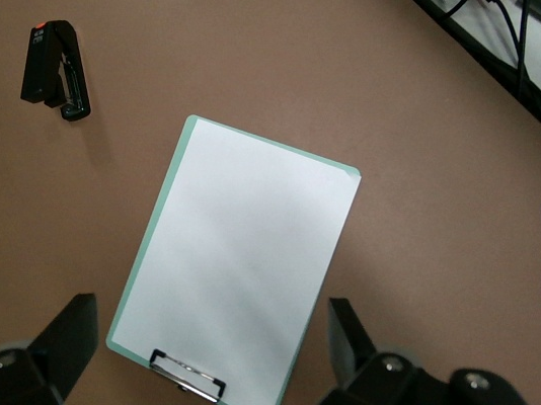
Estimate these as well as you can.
Measured from the fingertips, the clipboard at (220, 296) is 31.2 cm away.
